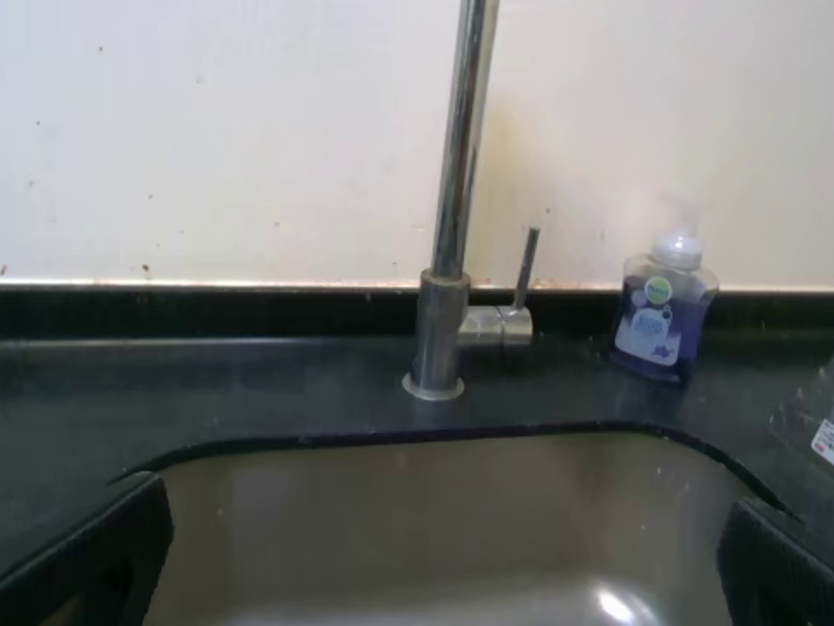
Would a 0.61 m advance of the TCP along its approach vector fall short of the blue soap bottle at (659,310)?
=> Nope
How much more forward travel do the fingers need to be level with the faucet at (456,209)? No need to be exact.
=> 0.30 m
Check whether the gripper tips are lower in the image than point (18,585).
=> Nope
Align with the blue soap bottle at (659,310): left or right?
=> Right
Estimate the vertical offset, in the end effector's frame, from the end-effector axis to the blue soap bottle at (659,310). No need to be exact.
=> Down 0.15 m
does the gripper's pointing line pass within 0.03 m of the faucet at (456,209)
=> Nope
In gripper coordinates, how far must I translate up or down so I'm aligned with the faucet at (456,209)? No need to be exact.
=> Down 0.04 m
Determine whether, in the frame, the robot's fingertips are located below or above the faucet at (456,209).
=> Below
